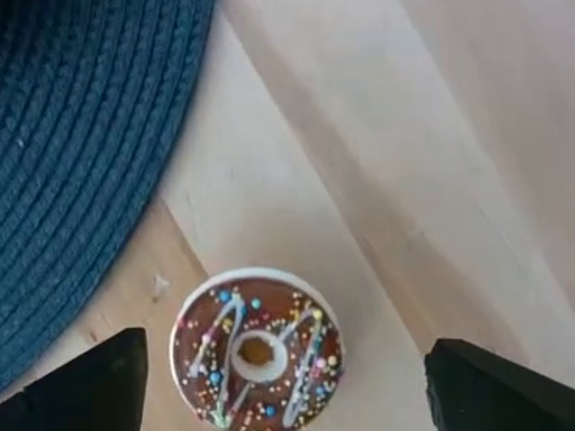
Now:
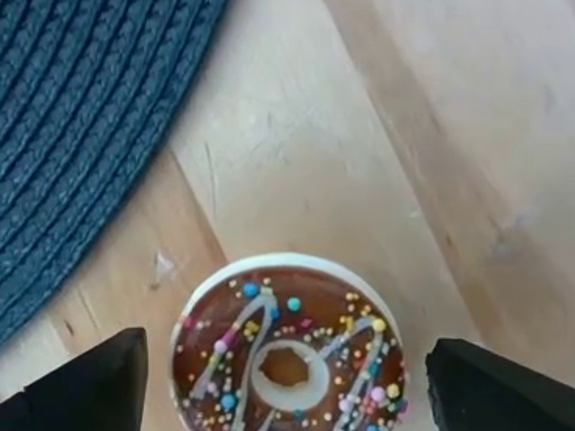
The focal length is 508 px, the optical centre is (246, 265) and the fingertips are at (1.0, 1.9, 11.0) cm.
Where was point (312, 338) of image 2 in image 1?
[271, 328]
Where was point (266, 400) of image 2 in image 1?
[243, 376]
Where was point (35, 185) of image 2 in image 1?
[61, 232]
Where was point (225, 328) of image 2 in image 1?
[209, 325]
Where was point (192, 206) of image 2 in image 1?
[180, 239]
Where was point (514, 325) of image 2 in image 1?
[424, 307]
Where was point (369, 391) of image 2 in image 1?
[315, 361]
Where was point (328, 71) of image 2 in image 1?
[271, 132]
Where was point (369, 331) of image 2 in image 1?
[311, 319]
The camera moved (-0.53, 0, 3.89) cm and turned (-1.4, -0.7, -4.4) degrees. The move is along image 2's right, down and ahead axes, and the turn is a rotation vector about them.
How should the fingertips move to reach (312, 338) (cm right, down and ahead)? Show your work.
In image 1: (271, 328)
Lens distortion: small
With the camera's turn undone = (271, 328) rotated by (1.4, 0.7, 4.4) degrees = (273, 317)
Disparity in x = 273 - 312 = -39 px
Pixels from centre = 273 - 246 = 27 px
Depth = (focal length * move right - pixels from centre * move ahead) / disparity = (508 * (-0.53) - 27 * 3.89) / (-39) = (-269.24 - 105.03) / (-39) = -374.27 / (-39) = 9.6 cm
Right of the camera = (x - centre x) * depth / focal length = (312 - 246) * 9.6 / 508 = 1.2 cm
Down from the camera = (y - centre y) * depth / focal length = (338 - 265) * 9.6 / 508 = 1.4 cm
From the fingertips = (right, down, depth) - fingertips = (1.2, 1.4, 9.6) - (1.0, 1.9, 11.0) = (0.2, -0.5, -1.4) cm
Between the fingers? yes
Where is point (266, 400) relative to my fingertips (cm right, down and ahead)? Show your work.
In image 1: (243, 376)
Lens distortion: small
With the camera's turn undone = (243, 376) rotated by (1.4, 0.7, 4.4) degrees = (241, 363)
Disparity in y = 363 - 400 = -37 px
Pixels from centre = 363 - 265 = 98 px
Depth = (focal length * move down - pixels from centre * move ahead) / disparity = (508 * 0 - 98 * 3.89) / (-37) = (0 - 381.22) / (-37) = -381.22 / (-37) = 10.3 cm
Right of the camera = (x - centre x) * depth / focal length = (266 - 246) * 10.3 / 508 = 0.4 cm
Down from the camera = (y - centre y) * depth / focal length = (400 - 265) * 10.3 / 508 = 2.7 cm
From the fingertips = (right, down, depth) - fingertips = (0.4, 2.7, 10.3) - (1.0, 1.9, 11.0) = (-0.6, 0.8, -0.7) cm
Between the fingers? yes
